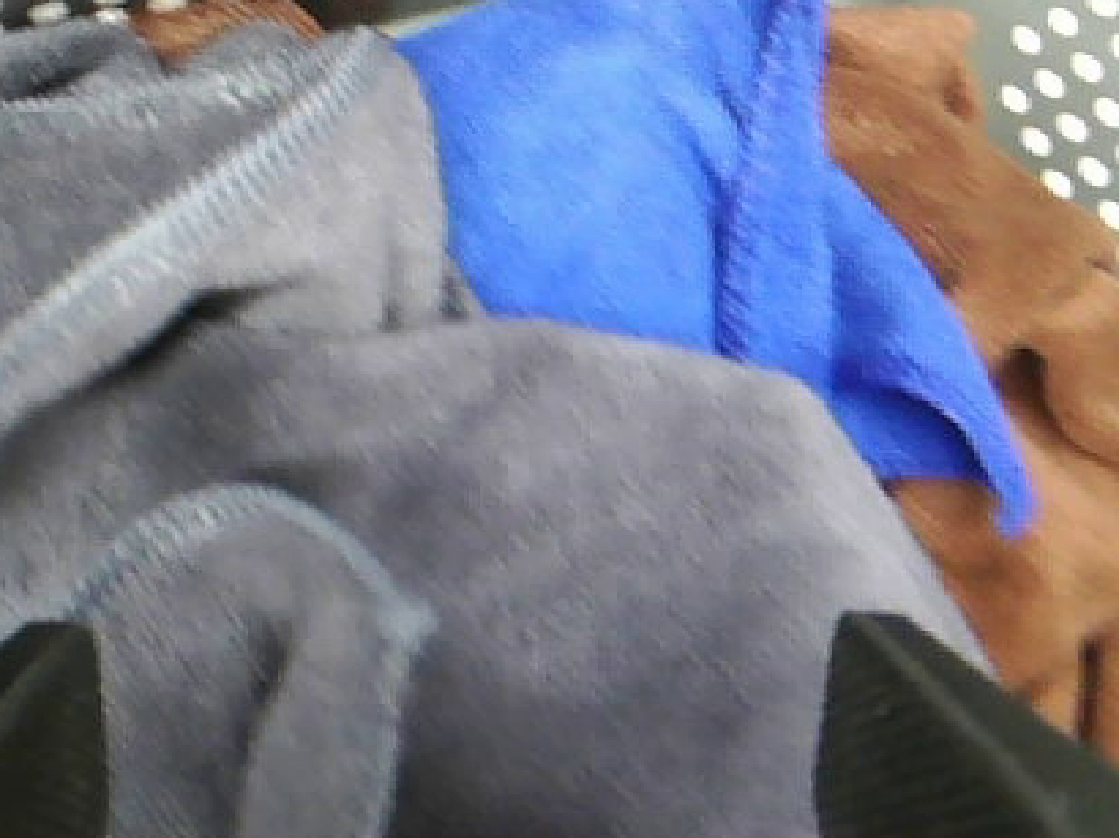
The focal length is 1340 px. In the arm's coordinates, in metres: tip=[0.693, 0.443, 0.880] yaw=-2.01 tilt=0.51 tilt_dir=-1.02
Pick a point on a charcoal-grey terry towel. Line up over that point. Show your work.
Charcoal-grey terry towel: at (42, 323)
Where the gripper would land: (408, 682)
Error right in the image ≈ -0.036 m
Error up in the image ≈ 0.038 m
Image right, in the arm's axes = (cos(yaw), sin(yaw)) = (cos(-2.01), sin(-2.01)) = (-0.425, -0.905)
Image up, in the arm's axes = (-sin(yaw), cos(yaw)) = (0.905, -0.425)
Move = error right × image right + error up × image up = -0.036 × (-0.425, -0.905) + 0.038 × (0.905, -0.425) = (0.050, 0.016) m
Goal = tip + move = (0.693, 0.443) + (0.050, 0.016) = (0.743, 0.459) m
Length of the move = √(0.050² + 0.016²) = 0.052 m
Lined up before the move (within 0.02 m)? 0.052 ≥ 0.02, so no
